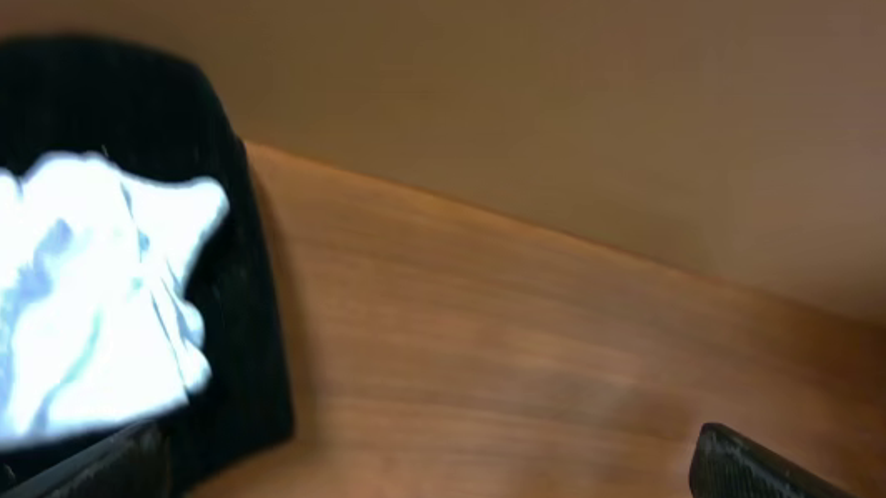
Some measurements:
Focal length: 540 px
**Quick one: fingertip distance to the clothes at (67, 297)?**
Distance is 10.1 in.

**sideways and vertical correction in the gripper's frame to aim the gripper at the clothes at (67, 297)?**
Shift 7.3 in left and 2.6 in down.

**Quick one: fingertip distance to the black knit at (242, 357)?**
Distance is 10.2 in.

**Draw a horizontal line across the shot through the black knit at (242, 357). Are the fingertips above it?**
No.

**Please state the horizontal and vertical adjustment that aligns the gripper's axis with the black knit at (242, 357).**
It's 4.5 in left and 4.9 in down.

